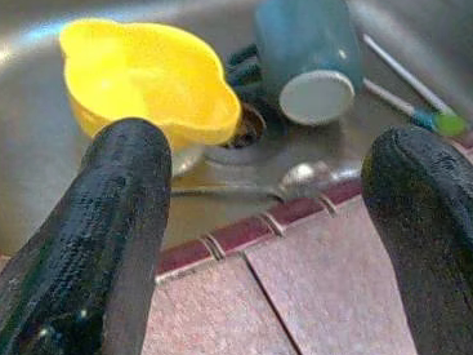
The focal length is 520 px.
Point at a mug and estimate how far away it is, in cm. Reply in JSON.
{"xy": [307, 69], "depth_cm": 36.8}
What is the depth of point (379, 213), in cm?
10.0
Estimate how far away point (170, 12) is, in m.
0.474
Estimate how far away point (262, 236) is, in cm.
15.3
